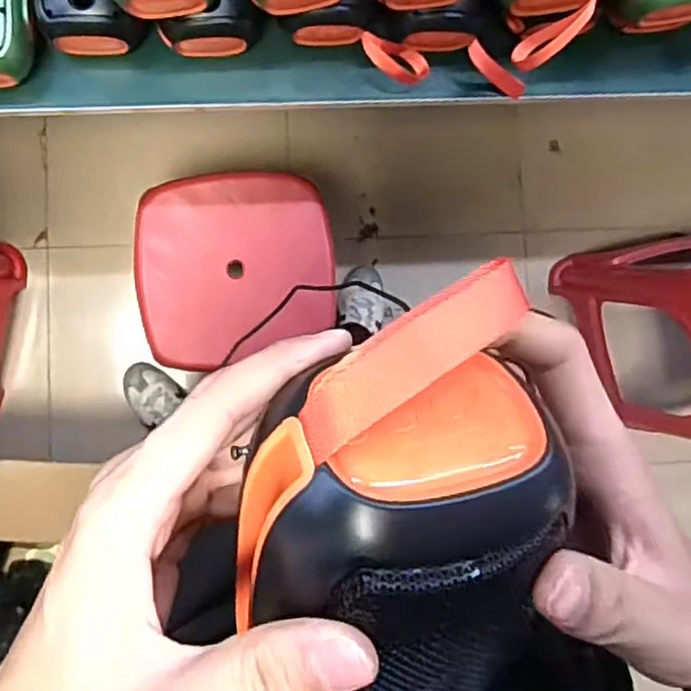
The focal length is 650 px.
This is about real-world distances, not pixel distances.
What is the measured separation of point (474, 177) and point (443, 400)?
139.2cm

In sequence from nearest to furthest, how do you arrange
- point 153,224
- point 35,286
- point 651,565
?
point 651,565 → point 153,224 → point 35,286

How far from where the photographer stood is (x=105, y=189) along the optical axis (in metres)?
1.284

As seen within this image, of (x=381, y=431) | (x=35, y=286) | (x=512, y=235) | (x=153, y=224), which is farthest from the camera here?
(x=512, y=235)

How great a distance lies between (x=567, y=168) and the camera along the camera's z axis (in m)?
1.538

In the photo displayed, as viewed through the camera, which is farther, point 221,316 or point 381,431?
point 221,316

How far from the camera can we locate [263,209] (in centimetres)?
92.1

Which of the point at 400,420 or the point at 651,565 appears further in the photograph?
the point at 651,565

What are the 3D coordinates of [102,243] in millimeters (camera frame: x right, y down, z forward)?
(-514, -216, 1317)

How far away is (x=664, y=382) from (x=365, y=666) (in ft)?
5.595

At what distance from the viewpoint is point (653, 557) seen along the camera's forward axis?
9.02 inches

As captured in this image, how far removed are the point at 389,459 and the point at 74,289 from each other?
1.285 metres

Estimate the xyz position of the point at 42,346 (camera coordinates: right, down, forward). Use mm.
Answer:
(-628, -1, 1312)

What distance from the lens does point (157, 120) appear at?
1.268 meters

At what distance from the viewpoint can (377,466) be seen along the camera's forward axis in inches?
7.01

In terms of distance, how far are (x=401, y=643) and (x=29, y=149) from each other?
1.260m

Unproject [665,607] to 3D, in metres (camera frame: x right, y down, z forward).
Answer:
(0.089, 0.071, 0.213)

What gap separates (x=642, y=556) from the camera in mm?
229

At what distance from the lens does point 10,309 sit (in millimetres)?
1258

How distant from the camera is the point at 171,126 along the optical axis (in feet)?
4.200

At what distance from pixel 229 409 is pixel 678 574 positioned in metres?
0.150

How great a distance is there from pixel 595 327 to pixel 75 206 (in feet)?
3.614

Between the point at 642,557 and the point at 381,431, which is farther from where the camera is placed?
the point at 642,557
